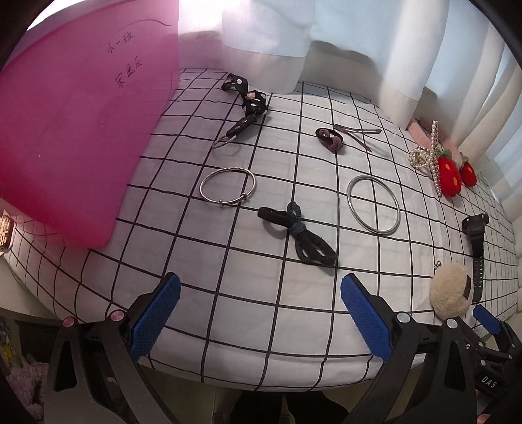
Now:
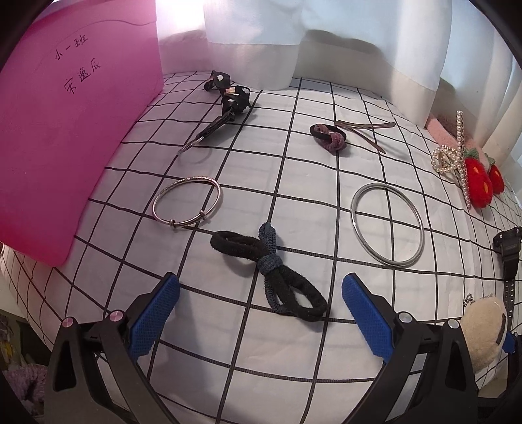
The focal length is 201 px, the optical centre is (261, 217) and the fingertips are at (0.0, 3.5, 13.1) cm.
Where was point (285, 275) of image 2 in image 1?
[309, 236]
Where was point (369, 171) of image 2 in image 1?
[359, 166]
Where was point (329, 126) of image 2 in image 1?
[329, 129]
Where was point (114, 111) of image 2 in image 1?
[148, 105]
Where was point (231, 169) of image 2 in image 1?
[259, 162]
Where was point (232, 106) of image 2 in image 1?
[256, 110]
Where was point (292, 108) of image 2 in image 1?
[299, 112]
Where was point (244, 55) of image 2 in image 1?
[259, 63]
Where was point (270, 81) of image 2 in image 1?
[280, 86]
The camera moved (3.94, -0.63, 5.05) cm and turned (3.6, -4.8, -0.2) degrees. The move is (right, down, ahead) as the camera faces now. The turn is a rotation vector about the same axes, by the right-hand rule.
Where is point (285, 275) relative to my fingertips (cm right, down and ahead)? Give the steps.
Same point in image 1: (309, 236)
Lens distortion: small
Corrected for the turn = (309, 236) rotated by (-3.6, 4.8, 0.2) degrees = (328, 250)
Parallax in x = 328 - 285 = 43 px
Pixels from centre = 328 - 261 = 67 px
Depth = (focal length × move right - pixels from centre × move ahead) / parallax = (201 × 3.94 - 67 × 5.05) / 43 = (791.94 - 338.35) / 43 = 453.59 / 43 = 10.5 cm
Right of the camera = (x - centre x) × depth / focal length = (285 - 261) × 10.5 / 201 = 1.3 cm
Down from the camera = (y - centre y) × depth / focal length = (275 - 217) × 10.5 / 201 = 3.0 cm
Offset = (right, down, depth) - fingertips = (1.3, 3.0, 10.5) - (0.0, 3.5, 13.1) = (1.3, -0.5, -2.6) cm
Would the fingertips close on that exact spot? yes
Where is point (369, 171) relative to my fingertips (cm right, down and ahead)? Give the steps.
Same point in image 1: (359, 166)
Lens distortion: too large to triangulate
Depth by eye ≈ 15.9 cm
Right of the camera ≈ 9.8 cm
Down from the camera ≈ -4.2 cm
Offset = (right, down, depth) - fingertips = (9.8, -4.2, 15.9) - (0.0, 3.5, 13.1) = (9.8, -7.7, 2.8) cm
Would the fingertips close on that exact spot? no
